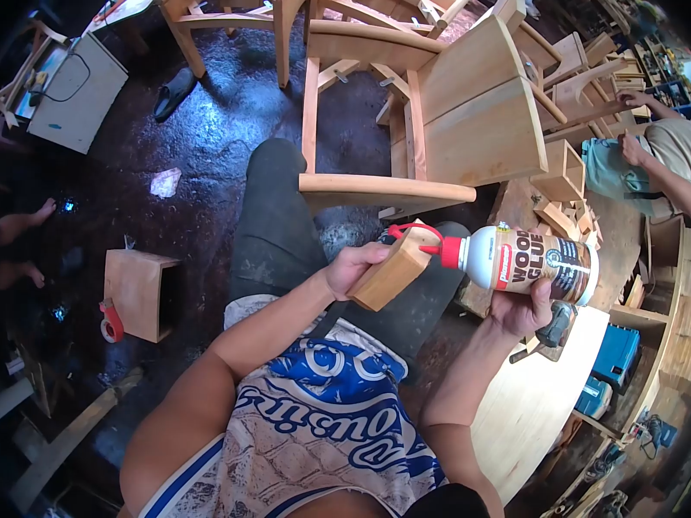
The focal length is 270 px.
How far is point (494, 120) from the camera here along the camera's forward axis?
427 mm

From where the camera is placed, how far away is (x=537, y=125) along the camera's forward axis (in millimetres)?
340

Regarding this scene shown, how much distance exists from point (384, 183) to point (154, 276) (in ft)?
2.759

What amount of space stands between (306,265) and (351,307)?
4.61 inches

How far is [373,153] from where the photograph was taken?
1.076m

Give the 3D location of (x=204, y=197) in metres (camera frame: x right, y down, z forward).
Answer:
(-0.589, -0.263, 0.975)

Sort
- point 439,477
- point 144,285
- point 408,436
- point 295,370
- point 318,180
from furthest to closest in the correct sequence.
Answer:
1. point 144,285
2. point 318,180
3. point 295,370
4. point 408,436
5. point 439,477

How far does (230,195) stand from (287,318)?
810 mm

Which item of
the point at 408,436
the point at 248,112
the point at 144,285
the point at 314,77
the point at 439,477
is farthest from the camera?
the point at 248,112

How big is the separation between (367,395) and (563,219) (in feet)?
2.259

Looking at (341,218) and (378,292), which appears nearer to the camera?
(378,292)

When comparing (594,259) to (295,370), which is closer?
(594,259)

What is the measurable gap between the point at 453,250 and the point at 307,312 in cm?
22.5

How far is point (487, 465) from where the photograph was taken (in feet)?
3.621

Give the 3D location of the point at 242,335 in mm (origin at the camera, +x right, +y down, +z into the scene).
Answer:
(-149, 109, 351)

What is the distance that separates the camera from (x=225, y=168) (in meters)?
0.993

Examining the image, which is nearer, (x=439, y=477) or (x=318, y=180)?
(x=439, y=477)

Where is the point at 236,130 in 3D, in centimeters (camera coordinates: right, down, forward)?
(-47.0, -56.4, 98.7)

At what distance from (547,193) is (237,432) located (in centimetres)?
91.7

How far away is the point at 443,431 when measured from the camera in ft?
1.102

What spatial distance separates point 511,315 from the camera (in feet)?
0.883

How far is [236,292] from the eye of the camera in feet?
1.545

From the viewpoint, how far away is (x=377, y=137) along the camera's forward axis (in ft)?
3.596
